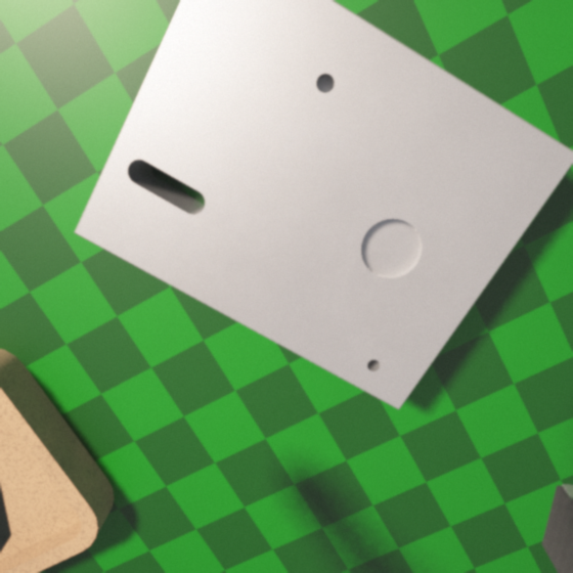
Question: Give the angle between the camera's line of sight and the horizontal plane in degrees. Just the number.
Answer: 75

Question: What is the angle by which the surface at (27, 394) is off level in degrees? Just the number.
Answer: 90

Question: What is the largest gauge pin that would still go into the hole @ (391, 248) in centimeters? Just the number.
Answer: 2

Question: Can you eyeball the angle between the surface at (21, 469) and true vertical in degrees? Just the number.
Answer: 90

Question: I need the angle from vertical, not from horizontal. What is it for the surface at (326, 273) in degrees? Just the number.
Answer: 90

